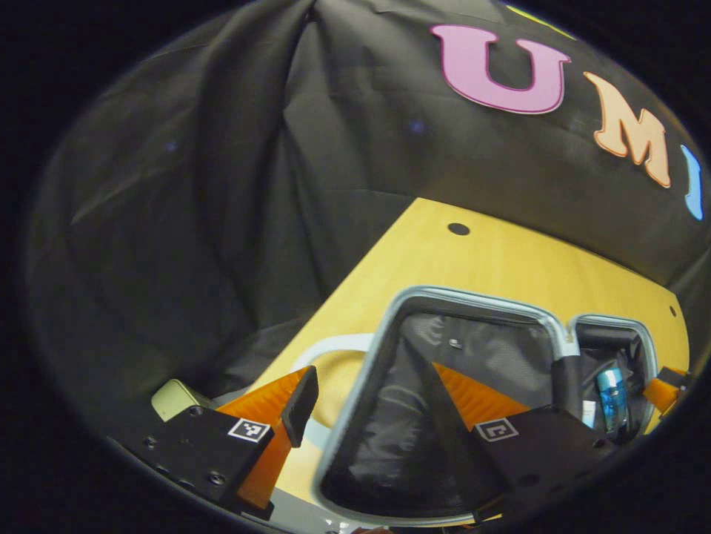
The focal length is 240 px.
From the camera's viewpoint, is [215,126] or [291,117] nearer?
[215,126]

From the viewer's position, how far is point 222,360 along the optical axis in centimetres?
63.8

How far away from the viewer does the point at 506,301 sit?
0.771ft

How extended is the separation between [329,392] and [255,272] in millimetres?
517

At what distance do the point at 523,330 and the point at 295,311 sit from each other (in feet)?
2.355

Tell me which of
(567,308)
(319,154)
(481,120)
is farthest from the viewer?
(319,154)

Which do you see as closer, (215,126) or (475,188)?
(215,126)

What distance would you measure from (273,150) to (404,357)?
1.986 ft

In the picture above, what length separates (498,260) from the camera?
15.86 inches

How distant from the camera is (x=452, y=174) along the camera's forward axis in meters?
0.517

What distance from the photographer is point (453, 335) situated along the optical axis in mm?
239

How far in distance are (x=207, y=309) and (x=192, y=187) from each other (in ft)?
1.163

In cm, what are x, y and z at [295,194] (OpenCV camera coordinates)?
(-17.6, -23.6, 64.1)

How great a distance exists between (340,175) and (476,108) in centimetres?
41.3

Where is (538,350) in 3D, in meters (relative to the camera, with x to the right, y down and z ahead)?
(0.211, 0.110, 0.199)

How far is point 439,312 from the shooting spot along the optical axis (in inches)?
10.29

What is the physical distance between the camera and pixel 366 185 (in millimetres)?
631

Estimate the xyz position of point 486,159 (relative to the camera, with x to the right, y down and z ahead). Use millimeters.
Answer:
(301, -290, 443)

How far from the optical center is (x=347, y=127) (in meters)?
0.529

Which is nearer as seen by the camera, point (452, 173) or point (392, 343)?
point (392, 343)

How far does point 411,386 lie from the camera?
19.1 centimetres

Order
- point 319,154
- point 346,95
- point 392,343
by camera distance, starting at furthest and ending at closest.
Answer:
point 319,154 → point 346,95 → point 392,343

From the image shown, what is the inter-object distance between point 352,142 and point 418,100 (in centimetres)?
21.7
